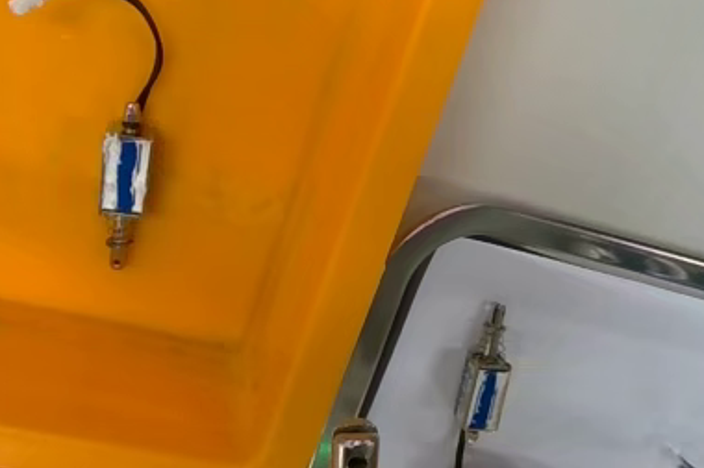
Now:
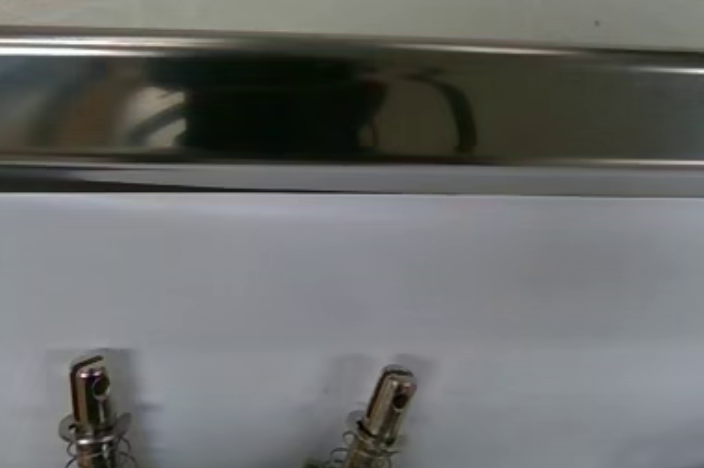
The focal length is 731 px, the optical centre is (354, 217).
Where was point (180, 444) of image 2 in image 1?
[507, 343]
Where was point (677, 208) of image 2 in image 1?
[689, 301]
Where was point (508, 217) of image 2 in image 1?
[637, 291]
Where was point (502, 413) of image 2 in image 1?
[611, 359]
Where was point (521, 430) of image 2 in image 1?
[614, 367]
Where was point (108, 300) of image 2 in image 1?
[509, 288]
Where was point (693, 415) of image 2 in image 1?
[672, 378]
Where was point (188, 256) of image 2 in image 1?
[539, 280]
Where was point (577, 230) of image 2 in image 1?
[656, 301]
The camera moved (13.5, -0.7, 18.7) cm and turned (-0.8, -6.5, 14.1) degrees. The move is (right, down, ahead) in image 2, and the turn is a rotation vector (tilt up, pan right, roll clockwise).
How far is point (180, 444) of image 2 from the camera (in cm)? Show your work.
Same point in image 1: (507, 343)
Lens distortion: small
Without the rotation = (507, 343) rotated by (0.8, 6.5, -14.1) degrees = (621, 284)
Shift in x = 621 - 180 = 441 px
Pixels from centre = 621 - 354 = 267 px
Depth = (focal length * move right - pixels from centre * move ahead) / shift = (731 * 13.5 - 267 * 18.7) / 441 = (9868.5 - 4992.9) / 441 = 4875.6 / 441 = 11.1 cm
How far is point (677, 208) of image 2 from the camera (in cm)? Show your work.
Same point in image 1: (689, 301)
Lens distortion: small
Without the rotation = (689, 301) rotated by (0.8, 6.5, -14.1) degrees = (804, 196)
Shift in x = 804 - 677 = 127 px
Pixels from centre = 804 - 354 = 450 px
Depth = (focal length * move right - pixels from centre * move ahead) / shift = (731 * 13.5 - 450 * 18.7) / 127 = (9868.5 - 8415) / 127 = 1453.5 / 127 = 11.4 cm
